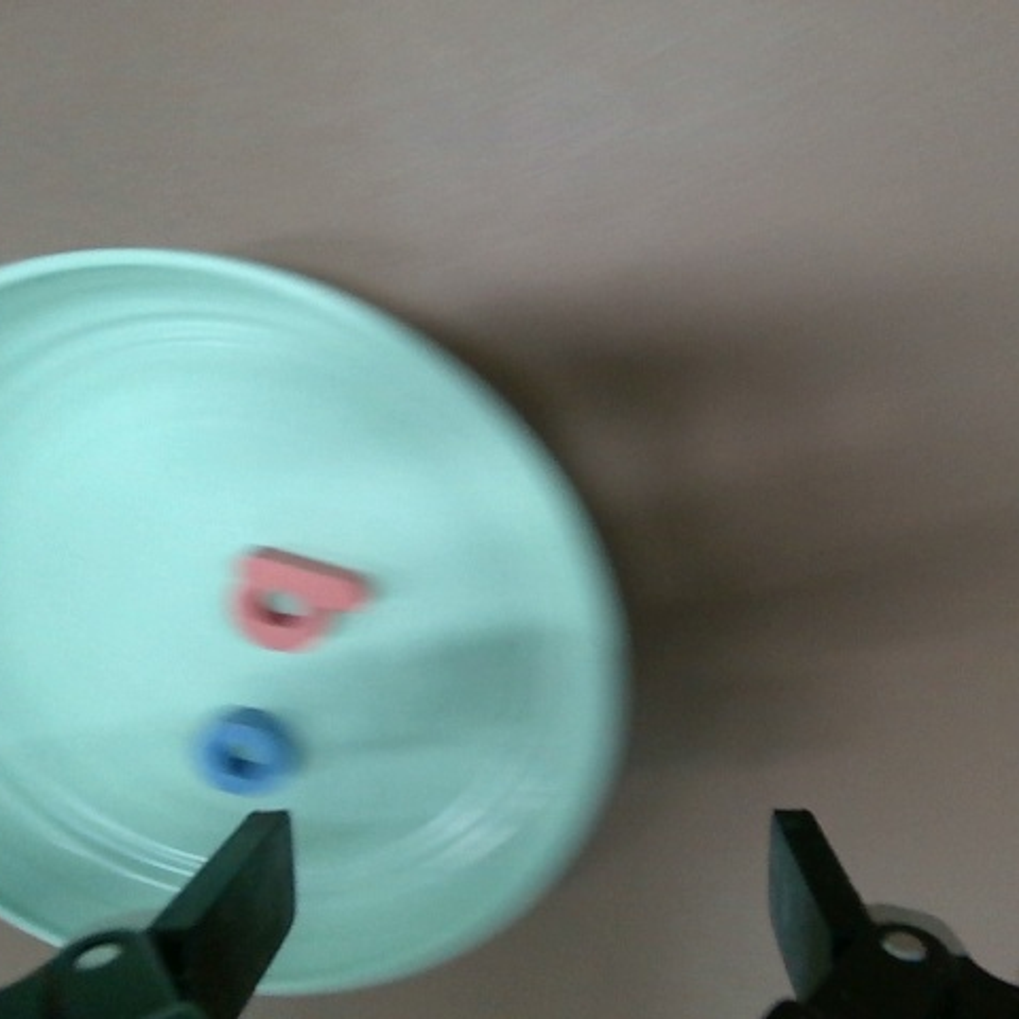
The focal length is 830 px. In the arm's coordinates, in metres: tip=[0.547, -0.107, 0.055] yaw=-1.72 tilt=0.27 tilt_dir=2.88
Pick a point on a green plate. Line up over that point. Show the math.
Green plate: pixel (92, 425)
Going straight down, the gripper lands at: (548, 716)
Error right in the picture ≈ -0.106 m
Error up in the picture ≈ 0.071 m
Picture right, in the arm's axes = (cos(yaw), sin(yaw)) = (cos(-1.72), sin(-1.72)) = (-0.149, -0.989)
Picture up, in the arm's axes = (-sin(yaw), cos(yaw)) = (0.989, -0.149)
Move = error right · picture right + error up · picture up = -0.106 · (-0.149, -0.989) + 0.071 · (0.989, -0.149) = (0.086, 0.094) m
New position = tip + move = (0.547, -0.107) + (0.086, 0.094) = (0.633, -0.013) m
Length of the move = √(0.086² + 0.094²) = 0.127 m
Lined up before the move (within 0.02 m)? 0.127 ≥ 0.02, so no
